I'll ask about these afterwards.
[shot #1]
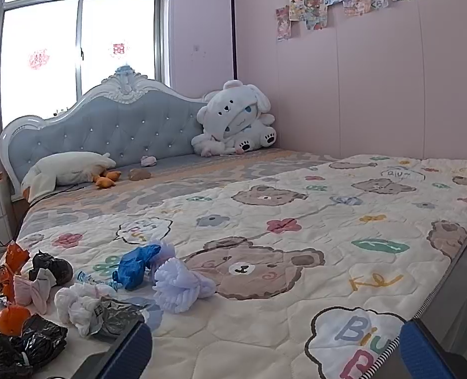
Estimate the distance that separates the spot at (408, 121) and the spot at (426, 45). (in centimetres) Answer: 46
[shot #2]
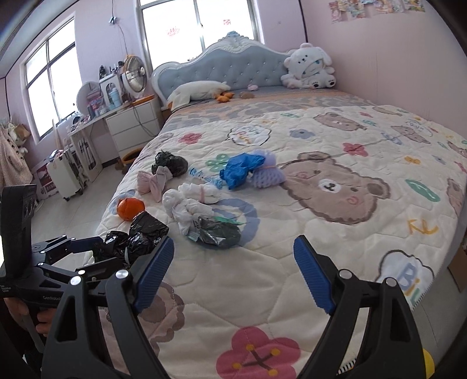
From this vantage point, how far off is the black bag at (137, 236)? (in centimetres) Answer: 21
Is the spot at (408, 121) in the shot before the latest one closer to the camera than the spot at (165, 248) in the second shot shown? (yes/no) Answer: no
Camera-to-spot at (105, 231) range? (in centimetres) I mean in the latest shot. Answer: 27
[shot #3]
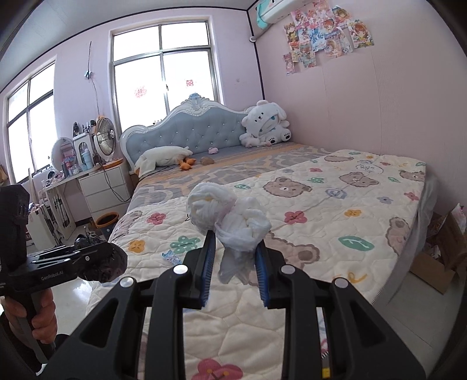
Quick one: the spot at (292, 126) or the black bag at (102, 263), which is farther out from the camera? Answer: spot at (292, 126)
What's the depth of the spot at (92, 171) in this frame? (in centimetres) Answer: 154
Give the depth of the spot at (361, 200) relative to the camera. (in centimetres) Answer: 60
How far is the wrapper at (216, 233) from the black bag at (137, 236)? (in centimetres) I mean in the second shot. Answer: 11
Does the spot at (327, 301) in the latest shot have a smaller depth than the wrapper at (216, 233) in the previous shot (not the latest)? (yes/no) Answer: yes
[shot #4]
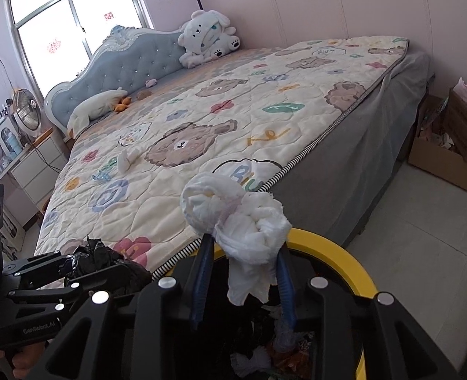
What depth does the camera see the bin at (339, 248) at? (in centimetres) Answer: 23
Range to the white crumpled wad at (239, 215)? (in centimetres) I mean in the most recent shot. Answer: 11
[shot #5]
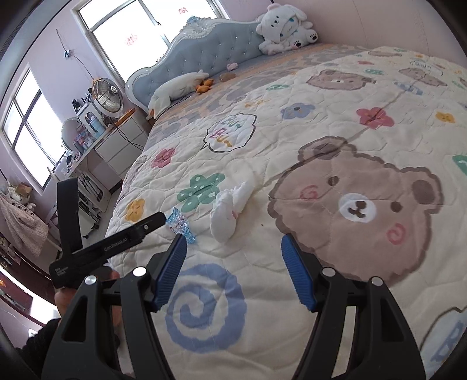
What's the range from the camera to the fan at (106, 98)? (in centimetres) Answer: 129
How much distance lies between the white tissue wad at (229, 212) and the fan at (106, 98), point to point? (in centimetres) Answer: 192
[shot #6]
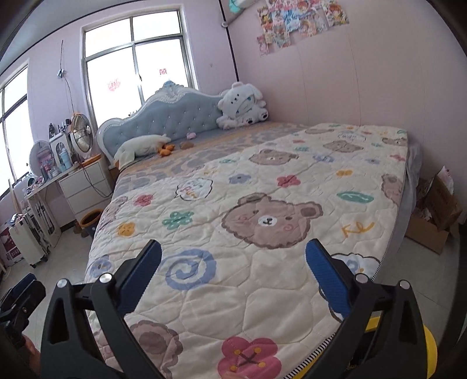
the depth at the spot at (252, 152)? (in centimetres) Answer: 96
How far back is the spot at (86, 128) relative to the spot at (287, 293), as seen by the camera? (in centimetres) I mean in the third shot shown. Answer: 153
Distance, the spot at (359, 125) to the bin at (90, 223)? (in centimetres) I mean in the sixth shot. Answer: 251
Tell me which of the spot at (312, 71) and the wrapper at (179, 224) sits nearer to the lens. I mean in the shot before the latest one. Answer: wrapper at (179, 224)
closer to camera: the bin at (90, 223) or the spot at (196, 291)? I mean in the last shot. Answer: spot at (196, 291)
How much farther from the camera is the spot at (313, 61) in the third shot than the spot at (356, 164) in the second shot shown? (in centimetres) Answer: 104
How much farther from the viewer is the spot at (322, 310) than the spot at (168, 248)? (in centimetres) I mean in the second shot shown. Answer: 4
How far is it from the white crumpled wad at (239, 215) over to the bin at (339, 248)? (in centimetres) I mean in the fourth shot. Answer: 18
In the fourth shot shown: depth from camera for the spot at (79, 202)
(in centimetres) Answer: 46
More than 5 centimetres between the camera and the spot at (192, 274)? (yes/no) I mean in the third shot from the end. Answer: yes
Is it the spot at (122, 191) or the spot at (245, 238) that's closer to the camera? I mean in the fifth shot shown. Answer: spot at (245, 238)
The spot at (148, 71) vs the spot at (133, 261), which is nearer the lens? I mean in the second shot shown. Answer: spot at (133, 261)
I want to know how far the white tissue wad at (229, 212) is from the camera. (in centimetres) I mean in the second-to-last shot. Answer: 21
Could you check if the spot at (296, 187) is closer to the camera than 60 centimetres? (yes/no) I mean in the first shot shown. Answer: no
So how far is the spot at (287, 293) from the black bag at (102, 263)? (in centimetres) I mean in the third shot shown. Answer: 20
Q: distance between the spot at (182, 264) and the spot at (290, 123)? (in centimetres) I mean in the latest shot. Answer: 187
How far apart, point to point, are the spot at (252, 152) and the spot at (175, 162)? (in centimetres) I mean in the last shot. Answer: 54
